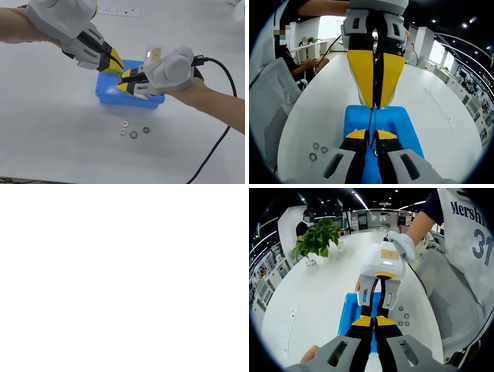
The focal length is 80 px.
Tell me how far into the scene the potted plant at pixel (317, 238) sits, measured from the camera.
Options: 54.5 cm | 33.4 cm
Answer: 33.4 cm
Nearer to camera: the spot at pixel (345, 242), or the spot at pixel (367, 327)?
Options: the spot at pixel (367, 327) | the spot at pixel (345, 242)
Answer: the spot at pixel (367, 327)
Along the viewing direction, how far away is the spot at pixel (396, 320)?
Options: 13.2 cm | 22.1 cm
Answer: 22.1 cm
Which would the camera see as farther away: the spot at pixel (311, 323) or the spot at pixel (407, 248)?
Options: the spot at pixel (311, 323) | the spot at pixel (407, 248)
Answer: the spot at pixel (311, 323)
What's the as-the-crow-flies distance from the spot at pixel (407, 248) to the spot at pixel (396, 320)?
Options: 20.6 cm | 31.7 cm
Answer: 20.6 cm
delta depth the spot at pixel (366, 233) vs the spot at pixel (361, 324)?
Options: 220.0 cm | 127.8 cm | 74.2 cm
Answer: 127.8 cm
